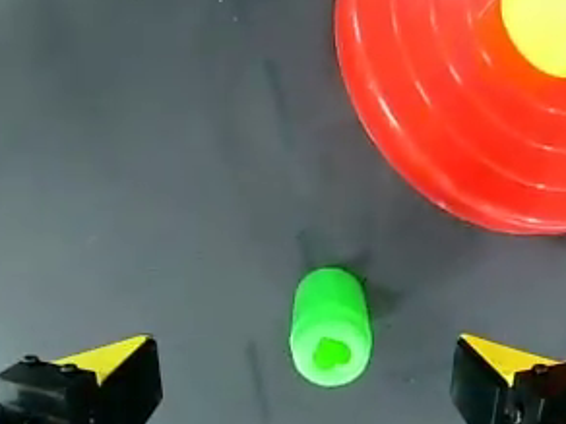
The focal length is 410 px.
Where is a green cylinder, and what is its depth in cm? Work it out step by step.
Location: (332, 333)
Edge pixels: (291, 327), (369, 327)
Size in the image = 369 - 291 = 78 px
Actual size ≈ 2.2 cm
Distance = focal length · actual size / size in the image = 410 · 2.2 / 78 = 11.6 cm
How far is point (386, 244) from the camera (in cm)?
16.1
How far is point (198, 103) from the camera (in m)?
0.161
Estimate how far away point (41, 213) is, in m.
0.166
